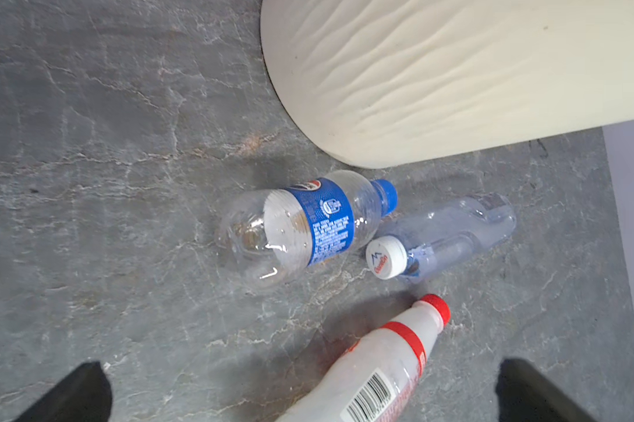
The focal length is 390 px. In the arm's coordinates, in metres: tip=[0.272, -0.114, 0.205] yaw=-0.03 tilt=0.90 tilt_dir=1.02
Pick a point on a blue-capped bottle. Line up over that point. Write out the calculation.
Blue-capped bottle: pixel (282, 230)
Where the gripper would land: (128, 326)
Gap right in the image ~ 0.073 m
Gap up in the image ~ 0.054 m
Image right, in the arm's axes = (cos(yaw), sin(yaw)) = (cos(-0.03), sin(-0.03)) = (1.000, -0.030)
Image up, in the arm's axes = (-sin(yaw), cos(yaw)) = (0.030, 1.000)
Move = gap right * image right + gap up * image up = 0.073 * (1.000, -0.030) + 0.054 * (0.030, 1.000) = (0.075, 0.052) m
New position = tip + move = (0.272, -0.114) + (0.075, 0.052) = (0.347, -0.062) m
Distance to move = sqrt(0.075**2 + 0.052**2) = 0.091 m
Lined up already (within 0.02 m)? 0.091 >= 0.02, so no
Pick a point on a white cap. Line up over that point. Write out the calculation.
White cap: pixel (386, 254)
Where the gripper would land: (128, 326)
Gap right in the image ~ 0.188 m
Gap up in the image ~ 0.046 m
Image right, in the arm's axes = (cos(yaw), sin(yaw)) = (cos(-0.03), sin(-0.03)) = (1.000, -0.030)
Image up, in the arm's axes = (-sin(yaw), cos(yaw)) = (0.030, 1.000)
Move = gap right * image right + gap up * image up = 0.188 * (1.000, -0.030) + 0.046 * (0.030, 1.000) = (0.189, 0.040) m
New position = tip + move = (0.272, -0.114) + (0.189, 0.040) = (0.461, -0.074) m
Distance to move = sqrt(0.189**2 + 0.040**2) = 0.193 m
Lined up already (within 0.02 m)? 0.193 >= 0.02, so no
